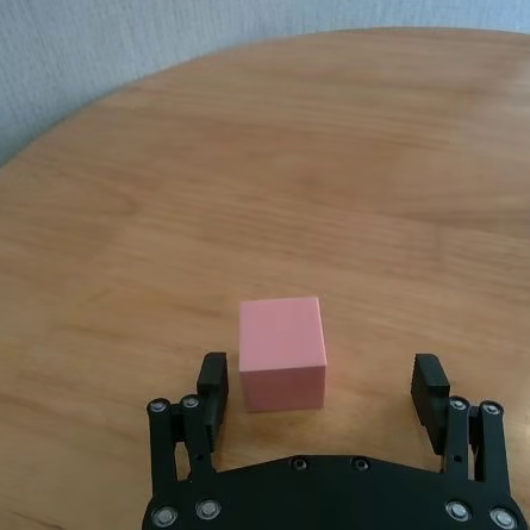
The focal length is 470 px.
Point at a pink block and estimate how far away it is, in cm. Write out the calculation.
Position in the image: (281, 350)
Edges: (282, 299), (282, 409)
Size in pixels = 409 − 299 = 110 px
Real size ≈ 4.1 cm
Distance from the camera = focal length × real size / size in pixels = 470 × 4.1 / 110 = 17.5 cm
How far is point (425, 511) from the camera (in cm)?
10.1
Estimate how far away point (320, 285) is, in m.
0.22
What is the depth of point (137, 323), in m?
0.21
